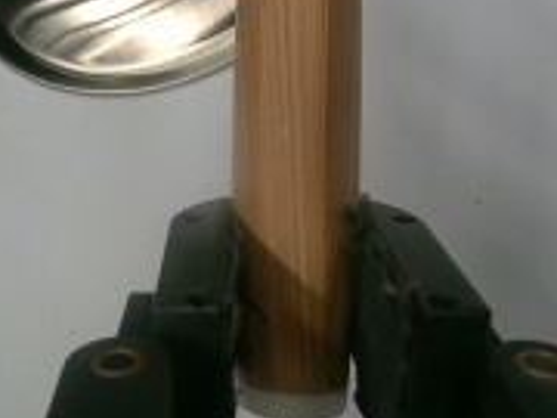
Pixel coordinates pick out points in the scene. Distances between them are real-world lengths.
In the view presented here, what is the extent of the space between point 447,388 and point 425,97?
0.14 m

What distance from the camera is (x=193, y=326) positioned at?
76mm

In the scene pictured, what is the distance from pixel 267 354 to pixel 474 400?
31 millimetres

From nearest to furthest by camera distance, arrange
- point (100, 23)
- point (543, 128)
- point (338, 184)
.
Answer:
1. point (338, 184)
2. point (543, 128)
3. point (100, 23)

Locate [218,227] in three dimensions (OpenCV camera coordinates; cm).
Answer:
(-0.9, 0.3, 9.9)

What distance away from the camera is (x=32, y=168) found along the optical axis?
0.700 ft

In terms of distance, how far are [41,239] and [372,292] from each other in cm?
14.2

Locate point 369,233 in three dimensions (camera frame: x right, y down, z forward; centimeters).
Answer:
(1.3, 0.4, 9.8)

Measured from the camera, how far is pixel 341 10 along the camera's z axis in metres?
0.10

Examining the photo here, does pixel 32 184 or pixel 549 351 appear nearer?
pixel 549 351

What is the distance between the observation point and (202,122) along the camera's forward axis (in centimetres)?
21.0

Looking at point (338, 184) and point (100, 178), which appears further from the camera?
point (100, 178)

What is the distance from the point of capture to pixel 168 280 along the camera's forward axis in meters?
0.08

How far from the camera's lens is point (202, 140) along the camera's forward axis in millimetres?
208

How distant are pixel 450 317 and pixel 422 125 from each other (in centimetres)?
13.1

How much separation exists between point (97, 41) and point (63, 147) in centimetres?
3.8

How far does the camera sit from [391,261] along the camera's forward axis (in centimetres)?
8.9

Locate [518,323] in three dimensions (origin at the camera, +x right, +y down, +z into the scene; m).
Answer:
(0.061, 0.029, 0.176)

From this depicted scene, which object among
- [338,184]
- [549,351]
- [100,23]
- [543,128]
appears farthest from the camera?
[100,23]

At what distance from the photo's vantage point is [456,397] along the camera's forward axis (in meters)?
0.08

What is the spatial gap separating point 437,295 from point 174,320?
0.03 m

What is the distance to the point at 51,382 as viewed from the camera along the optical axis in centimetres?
18.8
